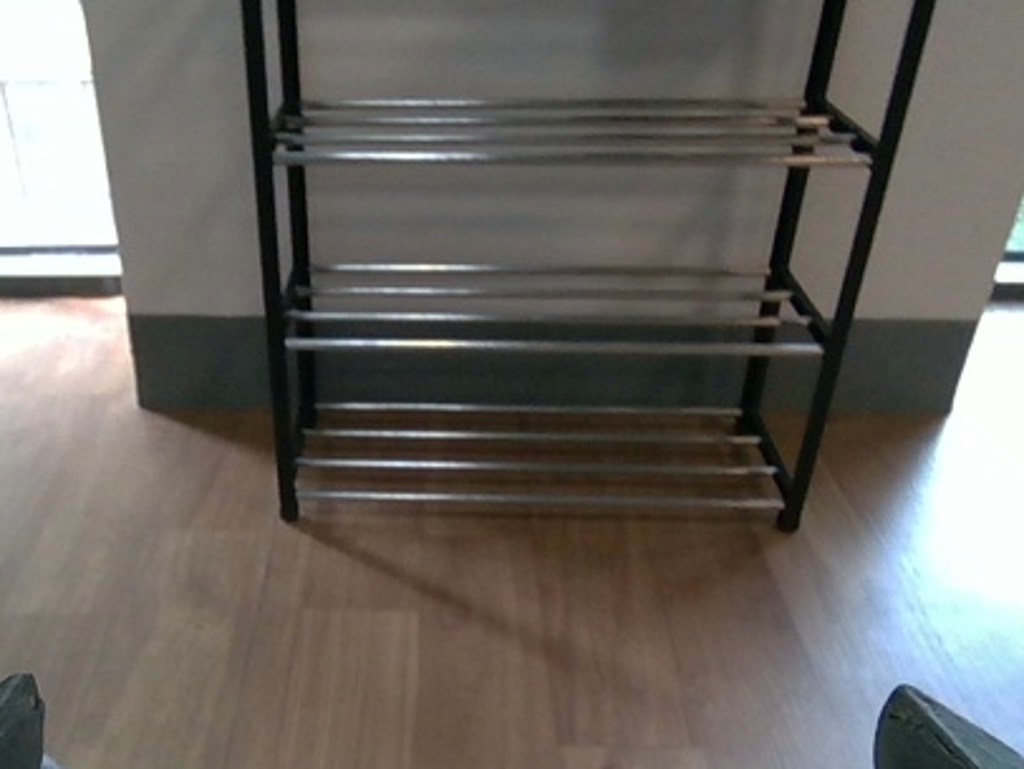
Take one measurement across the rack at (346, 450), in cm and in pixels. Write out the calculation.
Real size: about 51.9 cm
Edges: (256, 200), (884, 200)
Apparent size = 884 - 256 = 628 px
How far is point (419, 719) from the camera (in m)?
0.77
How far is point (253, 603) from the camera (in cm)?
88.9
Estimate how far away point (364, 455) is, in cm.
110.2
